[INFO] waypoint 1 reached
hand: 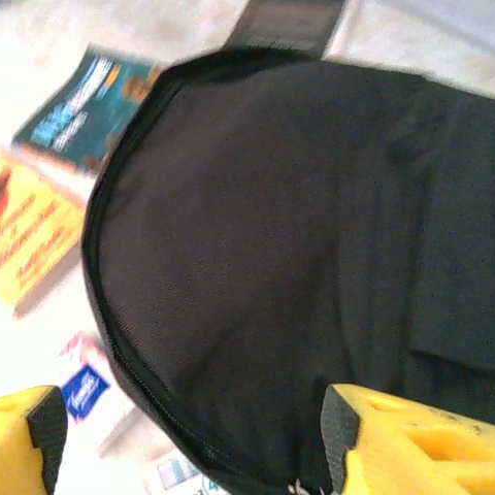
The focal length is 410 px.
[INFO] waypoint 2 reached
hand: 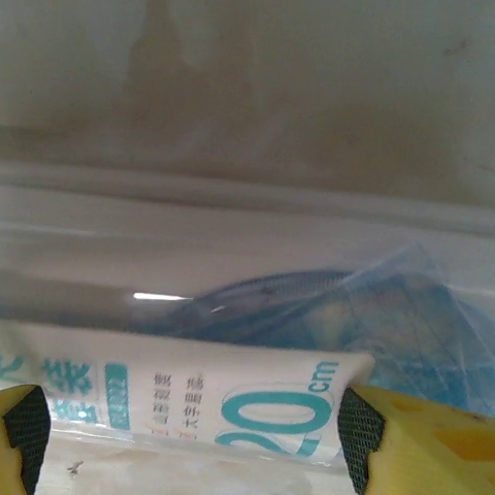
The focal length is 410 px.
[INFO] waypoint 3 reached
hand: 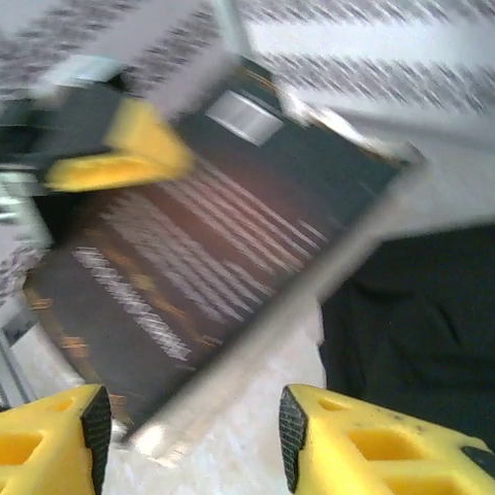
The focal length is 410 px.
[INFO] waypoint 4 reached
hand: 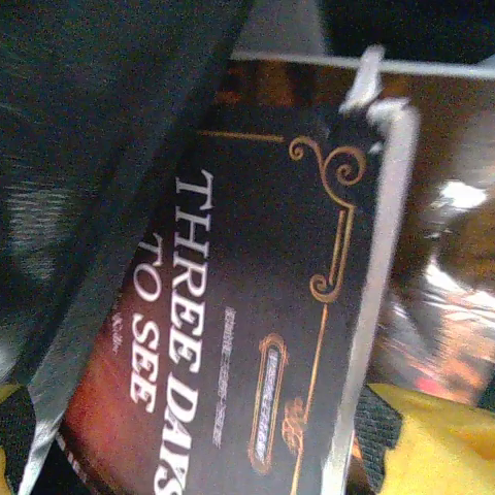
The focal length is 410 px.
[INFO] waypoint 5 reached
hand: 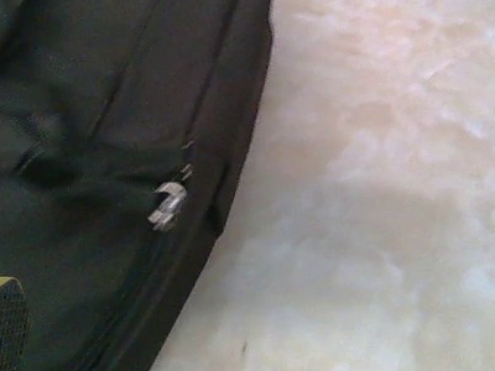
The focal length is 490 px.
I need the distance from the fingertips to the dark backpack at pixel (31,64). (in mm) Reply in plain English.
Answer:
approx 156 millimetres
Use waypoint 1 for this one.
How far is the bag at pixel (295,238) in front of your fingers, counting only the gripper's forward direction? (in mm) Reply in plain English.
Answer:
Roughly 132 millimetres.
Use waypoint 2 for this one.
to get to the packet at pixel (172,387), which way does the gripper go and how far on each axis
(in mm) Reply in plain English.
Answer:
5 millimetres left, 4 millimetres up and 2 millimetres forward.
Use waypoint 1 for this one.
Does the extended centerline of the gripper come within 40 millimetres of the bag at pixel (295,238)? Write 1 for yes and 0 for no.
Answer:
0
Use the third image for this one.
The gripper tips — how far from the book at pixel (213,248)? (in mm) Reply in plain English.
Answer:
About 122 millimetres from the book at pixel (213,248).
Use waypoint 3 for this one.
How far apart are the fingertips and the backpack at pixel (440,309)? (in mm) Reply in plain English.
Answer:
351 millimetres away.
